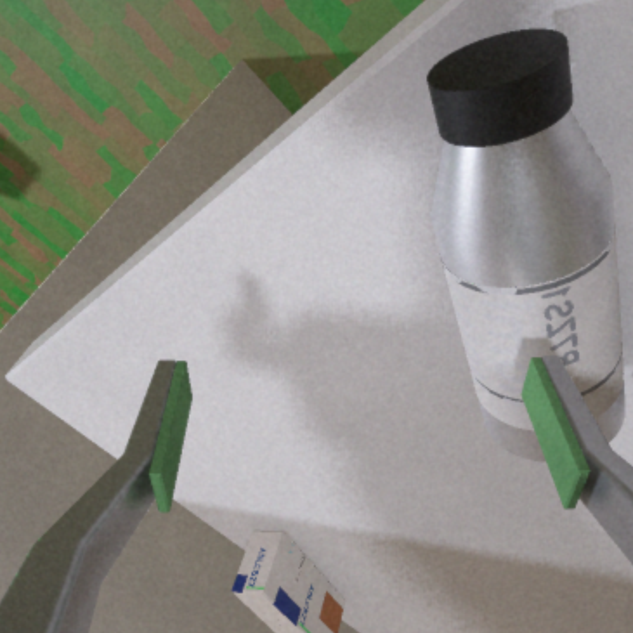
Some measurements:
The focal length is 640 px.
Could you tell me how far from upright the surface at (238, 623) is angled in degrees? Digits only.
0
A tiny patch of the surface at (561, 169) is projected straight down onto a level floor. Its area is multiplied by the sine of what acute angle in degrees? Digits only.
42
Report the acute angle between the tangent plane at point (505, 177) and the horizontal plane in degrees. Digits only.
21
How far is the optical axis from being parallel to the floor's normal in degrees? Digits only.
46
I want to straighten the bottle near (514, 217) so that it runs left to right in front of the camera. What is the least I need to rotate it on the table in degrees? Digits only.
70
